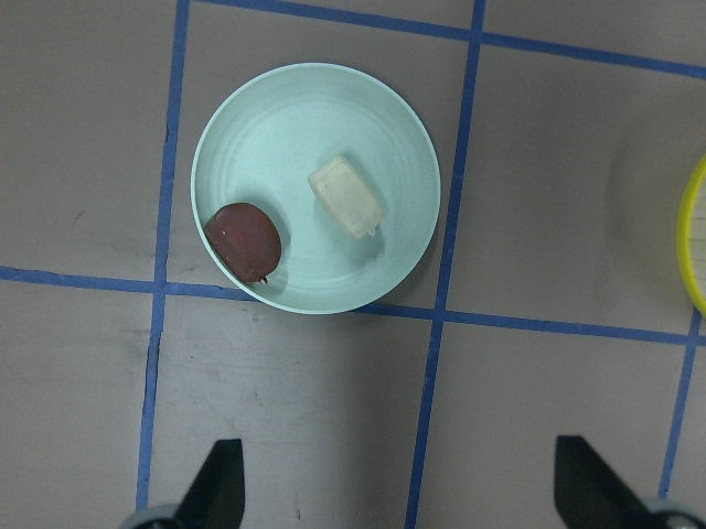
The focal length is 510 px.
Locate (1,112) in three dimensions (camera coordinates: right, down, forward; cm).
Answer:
(-28.7, -12.2, 40.9)

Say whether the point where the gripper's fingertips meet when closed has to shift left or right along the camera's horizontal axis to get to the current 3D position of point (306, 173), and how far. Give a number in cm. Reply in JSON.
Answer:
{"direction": "left", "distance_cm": 5.6}

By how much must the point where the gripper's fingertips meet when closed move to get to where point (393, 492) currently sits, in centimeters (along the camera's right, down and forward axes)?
(2.1, 15.1, 30.7)

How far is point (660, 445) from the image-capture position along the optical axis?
0.483m

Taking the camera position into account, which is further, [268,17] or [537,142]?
[537,142]

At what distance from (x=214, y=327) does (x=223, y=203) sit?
108mm

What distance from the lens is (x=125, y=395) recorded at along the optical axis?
1.443ft

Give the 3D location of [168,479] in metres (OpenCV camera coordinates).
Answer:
(-0.168, 0.192, 0.450)

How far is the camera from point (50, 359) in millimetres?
432

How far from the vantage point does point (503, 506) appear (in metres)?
0.477

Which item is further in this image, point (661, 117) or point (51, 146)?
point (661, 117)

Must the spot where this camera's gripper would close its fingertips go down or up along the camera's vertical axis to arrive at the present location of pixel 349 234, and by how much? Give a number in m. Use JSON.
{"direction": "up", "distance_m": 0.082}

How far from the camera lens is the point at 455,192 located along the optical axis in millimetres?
445

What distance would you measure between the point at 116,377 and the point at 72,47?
27.4cm

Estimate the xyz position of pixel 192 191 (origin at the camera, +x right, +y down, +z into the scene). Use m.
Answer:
(-0.130, -0.057, 0.401)

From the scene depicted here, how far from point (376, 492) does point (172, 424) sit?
193 millimetres

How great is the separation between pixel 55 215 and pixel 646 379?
0.543m

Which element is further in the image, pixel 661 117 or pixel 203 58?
pixel 661 117

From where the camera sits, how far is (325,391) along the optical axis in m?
0.453

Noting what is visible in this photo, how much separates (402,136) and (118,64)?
0.779 ft

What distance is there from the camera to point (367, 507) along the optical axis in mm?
467

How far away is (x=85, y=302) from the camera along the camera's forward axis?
429 millimetres

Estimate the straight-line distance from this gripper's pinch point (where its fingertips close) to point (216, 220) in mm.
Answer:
276

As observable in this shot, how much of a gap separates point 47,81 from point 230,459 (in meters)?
0.403

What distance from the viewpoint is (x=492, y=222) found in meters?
0.449
